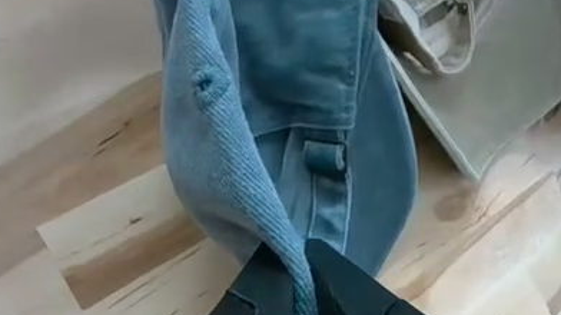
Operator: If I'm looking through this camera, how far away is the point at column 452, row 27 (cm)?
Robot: 31.5 cm
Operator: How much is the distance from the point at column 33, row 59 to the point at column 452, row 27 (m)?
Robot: 0.254 m
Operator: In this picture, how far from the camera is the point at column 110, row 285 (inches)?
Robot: 8.6 in
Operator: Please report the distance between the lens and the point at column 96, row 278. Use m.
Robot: 0.216 m
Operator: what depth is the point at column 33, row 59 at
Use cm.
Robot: 22.1 cm
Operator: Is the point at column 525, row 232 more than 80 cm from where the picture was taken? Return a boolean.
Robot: false
